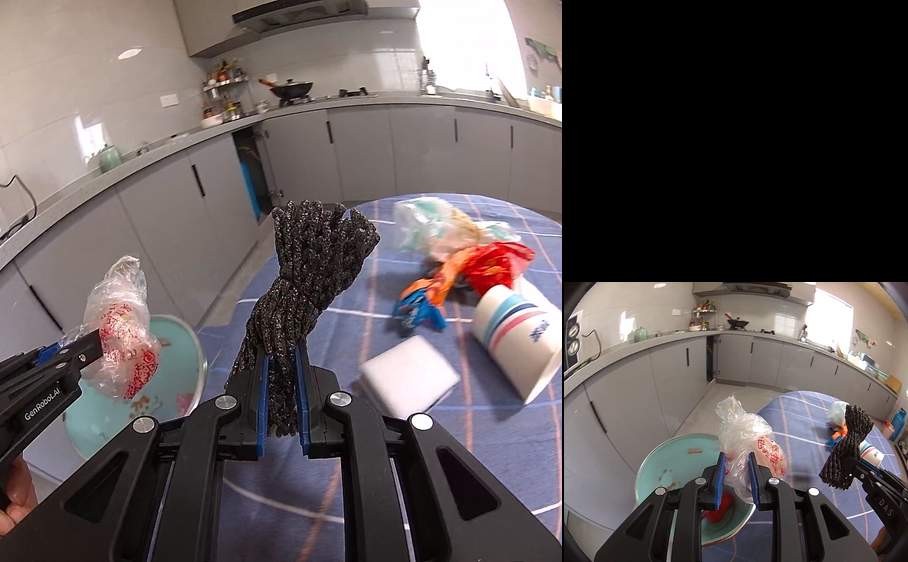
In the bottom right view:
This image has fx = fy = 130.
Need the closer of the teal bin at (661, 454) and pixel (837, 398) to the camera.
the teal bin at (661, 454)

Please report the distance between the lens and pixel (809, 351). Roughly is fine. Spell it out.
four feet

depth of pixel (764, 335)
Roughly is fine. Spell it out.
four feet

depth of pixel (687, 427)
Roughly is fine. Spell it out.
four feet

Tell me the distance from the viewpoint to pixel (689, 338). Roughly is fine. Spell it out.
three feet

